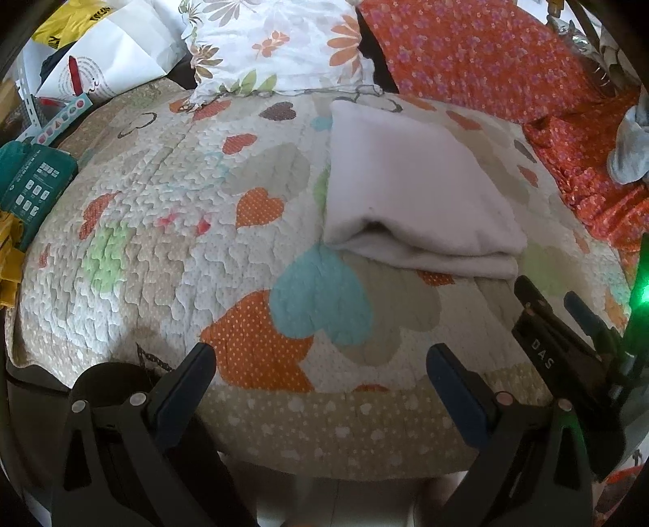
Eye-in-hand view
### From this vantage point, how far off is the spot at pixel column 142, row 338? Report lengths in centimetres. Tell me briefly.
Around 18.3 centimetres.

### Please tell me the depth of the spot at pixel column 385, row 189 as seen from the camera. Report lengths in centimetres. Tell me briefly.
The camera is 19.7 centimetres from the spot at pixel column 385, row 189.

### What's the distance from my viewpoint to the spot at pixel column 370, row 192? Report lengths in centimetres. Tell me briefly.
It's roughly 19.1 centimetres from the lens.

### From where this photo was taken, how far away is the spot at pixel column 240, row 305? Report lengths in centimetres. Tell me briefly.
About 19.9 centimetres.

### How distant is the spot at pixel column 142, row 338 from the spot at pixel column 370, row 192? Report lengths in centimetres. Tell me briefly.
Approximately 24.2 centimetres.

### How far is the spot at pixel column 249, row 176 from me, looking through this camera? Report lengths in centimetres. Tell me briefly.
It's roughly 28.3 centimetres from the lens.

### From where this photo was taken, how far away is the spot at pixel column 126, row 367? Report lengths in centimetres. Tell me briefly.
16.4 centimetres.

